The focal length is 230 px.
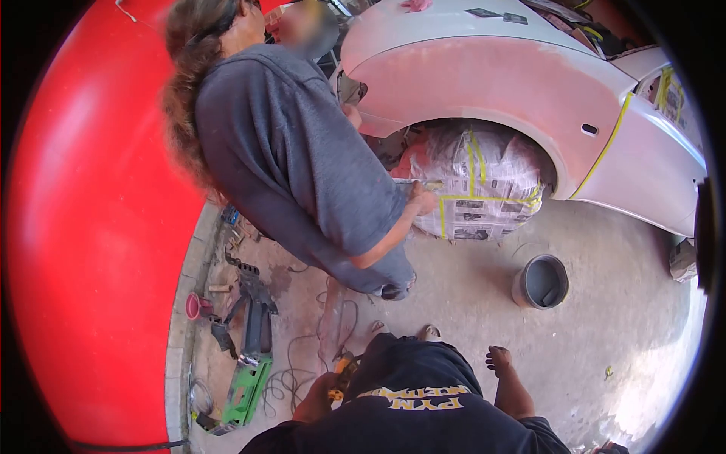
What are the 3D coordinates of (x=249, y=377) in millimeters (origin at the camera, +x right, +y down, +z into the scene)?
(-813, 1041, 1333)

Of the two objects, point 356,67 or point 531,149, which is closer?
point 356,67

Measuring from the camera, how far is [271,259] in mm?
1900

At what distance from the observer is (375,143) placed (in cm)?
203.8

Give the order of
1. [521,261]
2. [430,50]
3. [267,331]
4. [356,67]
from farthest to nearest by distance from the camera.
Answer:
1. [267,331]
2. [521,261]
3. [356,67]
4. [430,50]

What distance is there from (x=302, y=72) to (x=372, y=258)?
29.8 centimetres

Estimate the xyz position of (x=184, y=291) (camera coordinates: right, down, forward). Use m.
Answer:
(-1.702, 0.533, 1.724)

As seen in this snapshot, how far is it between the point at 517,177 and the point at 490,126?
0.246 metres

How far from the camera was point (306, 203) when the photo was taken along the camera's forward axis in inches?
11.28

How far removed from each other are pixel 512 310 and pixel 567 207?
86.7 cm

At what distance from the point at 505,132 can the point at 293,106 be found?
0.941m

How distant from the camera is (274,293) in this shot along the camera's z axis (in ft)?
5.751

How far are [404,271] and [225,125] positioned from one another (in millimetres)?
557

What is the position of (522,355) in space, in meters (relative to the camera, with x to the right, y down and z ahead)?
(1.040, 0.756, 1.058)

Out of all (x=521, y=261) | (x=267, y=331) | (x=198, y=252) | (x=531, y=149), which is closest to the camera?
(x=531, y=149)

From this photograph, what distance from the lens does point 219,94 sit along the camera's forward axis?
182 mm

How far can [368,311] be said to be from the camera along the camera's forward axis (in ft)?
4.955

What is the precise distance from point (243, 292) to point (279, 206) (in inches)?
63.27

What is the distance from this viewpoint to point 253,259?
76.09 inches

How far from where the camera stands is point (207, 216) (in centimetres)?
190.6

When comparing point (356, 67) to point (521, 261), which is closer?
point (356, 67)

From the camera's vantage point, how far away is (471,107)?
1.872 ft
